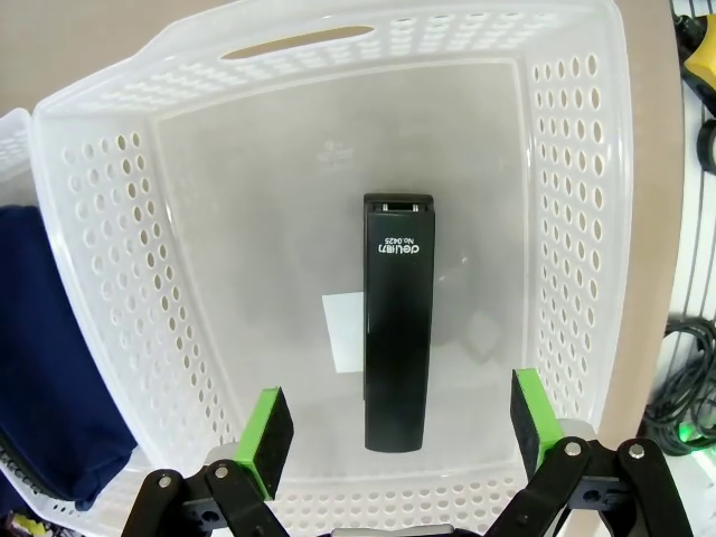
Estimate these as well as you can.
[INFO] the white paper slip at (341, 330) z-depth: 0.221 metres
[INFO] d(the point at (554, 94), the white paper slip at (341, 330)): 0.158 metres
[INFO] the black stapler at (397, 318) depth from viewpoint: 0.167 metres
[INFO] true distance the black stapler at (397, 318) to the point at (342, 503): 0.169 metres
